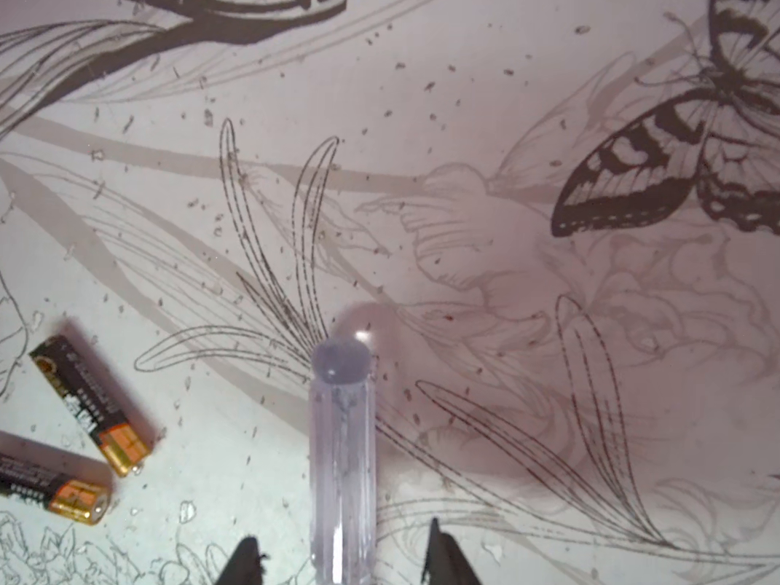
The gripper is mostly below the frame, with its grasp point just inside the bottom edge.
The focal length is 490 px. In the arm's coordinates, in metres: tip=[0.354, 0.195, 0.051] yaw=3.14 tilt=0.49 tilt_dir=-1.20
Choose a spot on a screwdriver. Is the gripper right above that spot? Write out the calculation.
Screwdriver: at (343, 389)
Where the gripper would land: (367, 479)
Gap right in the image ≈ -0.007 m
Gap up in the image ≈ 0.024 m
Image right, in the arm's axes = (cos(yaw), sin(yaw)) = (cos(3.14), sin(3.14)) = (-1.000, 0.002)
Image up, in the arm's axes = (-sin(yaw), cos(yaw)) = (-0.002, -1.000)
Move = gap right × image right + gap up × image up = -0.007 × (-1.000, 0.002) + 0.024 × (-0.002, -1.000) = (0.007, -0.024) m
Target = tip + move = (0.354, 0.195) + (0.007, -0.024) = (0.361, 0.171) m
Distance to move = √(0.007² + (-0.024)²) = 0.025 m
Lined up (within 0.02 m)? 0.025 ≥ 0.02, so no
